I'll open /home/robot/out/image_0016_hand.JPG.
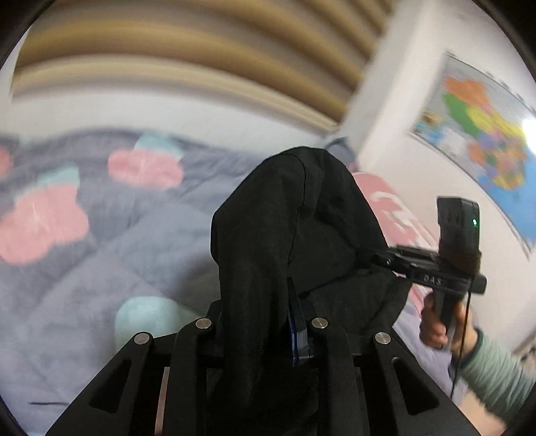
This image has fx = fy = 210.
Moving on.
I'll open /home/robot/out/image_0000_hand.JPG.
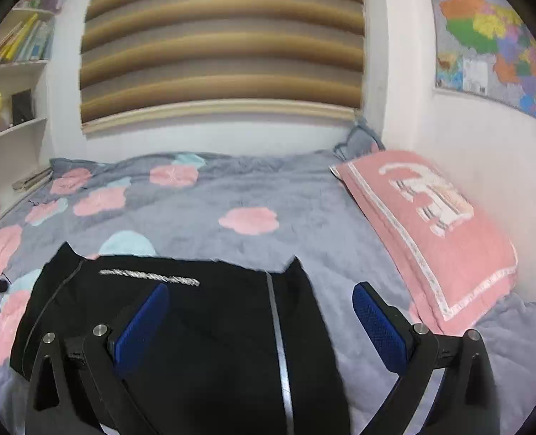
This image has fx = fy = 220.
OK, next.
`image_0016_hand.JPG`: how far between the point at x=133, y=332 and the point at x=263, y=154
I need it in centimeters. around 78.3 centimeters
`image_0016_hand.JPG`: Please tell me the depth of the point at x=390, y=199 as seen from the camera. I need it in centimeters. around 71.4 centimeters
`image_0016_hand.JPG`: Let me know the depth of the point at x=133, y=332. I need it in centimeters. around 20.0 centimeters
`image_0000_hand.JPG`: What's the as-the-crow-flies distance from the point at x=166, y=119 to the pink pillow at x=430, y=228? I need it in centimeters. around 104.5 centimeters
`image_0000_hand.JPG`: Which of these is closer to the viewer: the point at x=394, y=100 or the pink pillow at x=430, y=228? the pink pillow at x=430, y=228
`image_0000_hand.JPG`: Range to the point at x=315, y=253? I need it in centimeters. around 47.8 centimeters
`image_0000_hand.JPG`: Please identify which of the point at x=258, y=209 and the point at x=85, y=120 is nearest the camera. the point at x=258, y=209
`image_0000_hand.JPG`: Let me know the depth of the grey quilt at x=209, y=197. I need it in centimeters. around 69.5 centimeters
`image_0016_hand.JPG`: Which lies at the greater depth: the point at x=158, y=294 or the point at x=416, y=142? the point at x=416, y=142
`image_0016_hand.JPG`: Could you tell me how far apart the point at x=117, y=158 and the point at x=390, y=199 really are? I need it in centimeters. around 94.5 centimeters
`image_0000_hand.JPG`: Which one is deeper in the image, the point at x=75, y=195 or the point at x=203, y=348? the point at x=75, y=195
